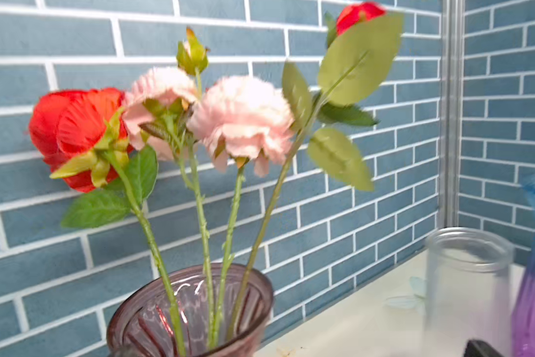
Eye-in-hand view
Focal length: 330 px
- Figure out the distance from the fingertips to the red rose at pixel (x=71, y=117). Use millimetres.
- The gap is 255 mm.
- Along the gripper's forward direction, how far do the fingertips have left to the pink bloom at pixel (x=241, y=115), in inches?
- Roughly 6.2 in ahead of the tips.
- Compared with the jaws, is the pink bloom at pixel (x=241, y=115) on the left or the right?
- left
